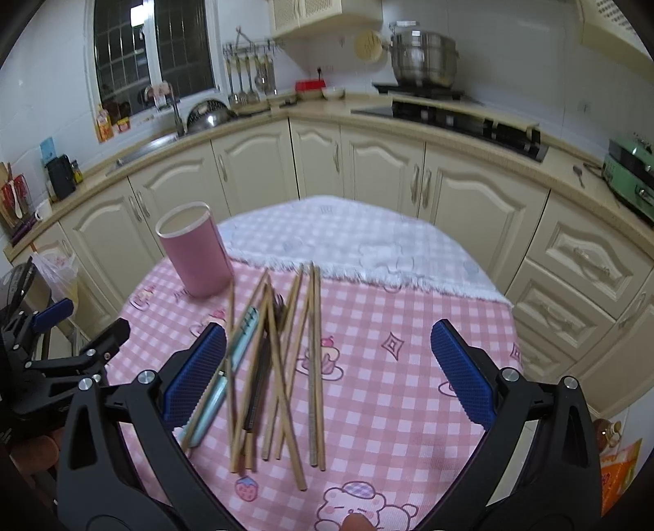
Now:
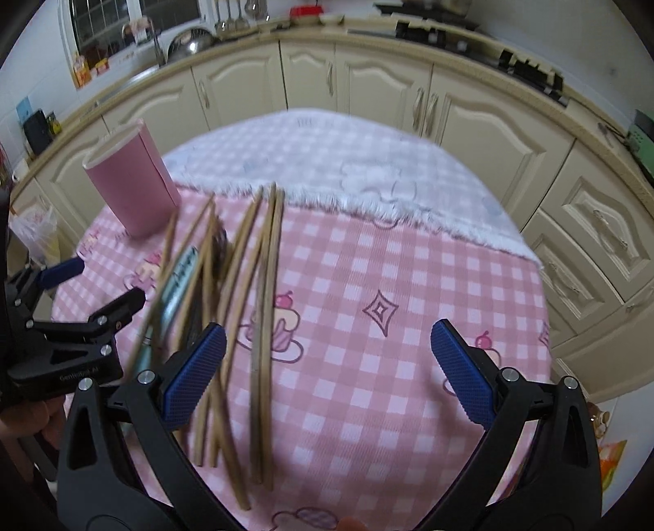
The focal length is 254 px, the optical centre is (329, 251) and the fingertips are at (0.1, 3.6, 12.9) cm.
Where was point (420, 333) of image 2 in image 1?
[420, 357]
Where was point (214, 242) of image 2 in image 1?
[273, 304]
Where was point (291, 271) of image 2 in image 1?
[331, 323]
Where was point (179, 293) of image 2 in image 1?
[246, 339]
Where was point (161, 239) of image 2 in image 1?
[222, 300]
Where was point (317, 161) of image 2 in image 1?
[340, 243]
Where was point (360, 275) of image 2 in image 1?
[377, 323]
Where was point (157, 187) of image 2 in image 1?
[220, 259]
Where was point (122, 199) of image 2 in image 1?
[191, 266]
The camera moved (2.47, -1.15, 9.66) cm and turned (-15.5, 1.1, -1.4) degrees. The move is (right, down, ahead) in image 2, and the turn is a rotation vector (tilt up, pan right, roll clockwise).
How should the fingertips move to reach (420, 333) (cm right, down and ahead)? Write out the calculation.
Match in image 1: (420, 357)
Lens distortion: too large to triangulate
Depth by eye ≈ 16.2 cm
Right of the camera ≈ 6.4 cm
Down from the camera ≈ 5.8 cm
From the fingertips = (right, down, depth) − fingertips = (6.4, 5.8, 16.2) − (0.1, 3.6, 12.9) = (6.3, 2.2, 3.3) cm
Would the fingertips close on that exact spot? no
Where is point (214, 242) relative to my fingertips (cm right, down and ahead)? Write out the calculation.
Match in image 1: (273, 304)
Lens distortion: too large to triangulate
Depth by eye ≈ 20.3 cm
Right of the camera ≈ -9.9 cm
Down from the camera ≈ -0.8 cm
From the fingertips = (right, down, depth) − fingertips = (-9.9, -0.8, 20.3) − (0.1, 3.6, 12.9) = (-10.0, -4.4, 7.4) cm
Would the fingertips close on that exact spot? no
